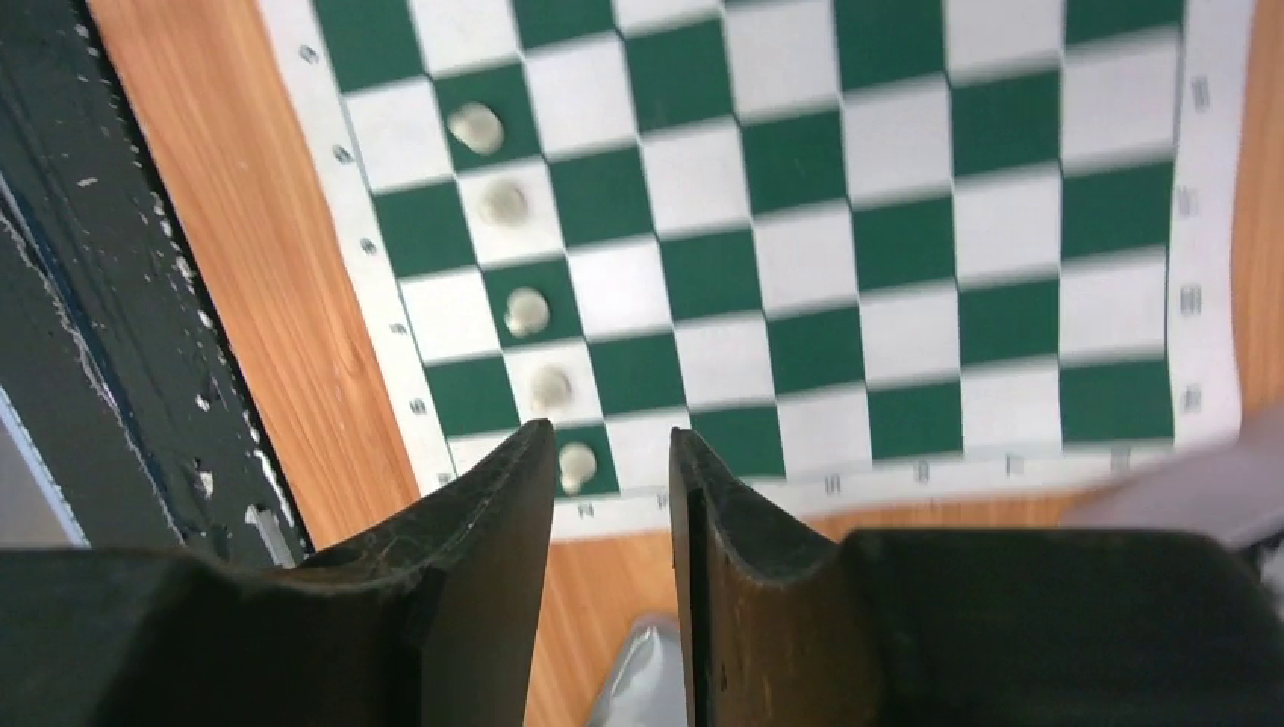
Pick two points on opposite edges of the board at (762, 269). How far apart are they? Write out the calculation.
Actual size ≈ 34.0 cm
Opposite edges: (349, 269), (1228, 269)
Apparent size = 1228 - 349 = 879 px
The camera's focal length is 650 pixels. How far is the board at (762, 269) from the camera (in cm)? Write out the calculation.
Distance from the camera = focal length · actual size / apparent size = 650 · 34.0 / 879 = 25.1 cm
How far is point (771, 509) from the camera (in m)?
0.093
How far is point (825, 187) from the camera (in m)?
0.242
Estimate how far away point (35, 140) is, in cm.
27.0
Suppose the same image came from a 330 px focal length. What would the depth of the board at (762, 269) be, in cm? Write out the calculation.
Distance from the camera = focal length · actual size / apparent size = 330 · 34.0 / 879 = 12.8 cm
